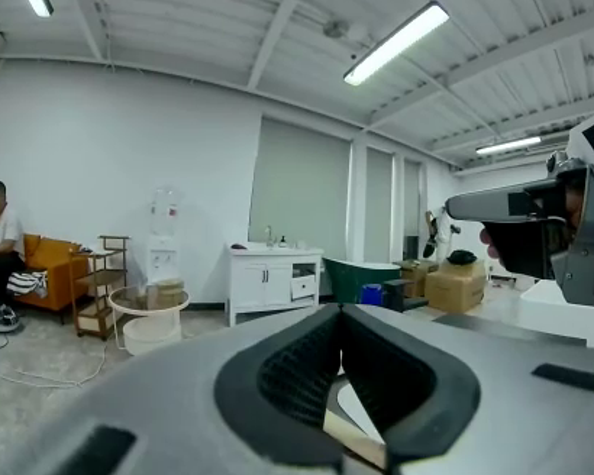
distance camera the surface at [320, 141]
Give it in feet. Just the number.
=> 10.4
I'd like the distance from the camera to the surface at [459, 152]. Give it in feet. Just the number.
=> 12.1
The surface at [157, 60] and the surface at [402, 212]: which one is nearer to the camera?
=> surface at [157, 60]
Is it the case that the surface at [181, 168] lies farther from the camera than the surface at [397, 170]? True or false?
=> False.
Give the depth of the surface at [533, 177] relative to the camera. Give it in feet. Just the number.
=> 8.9
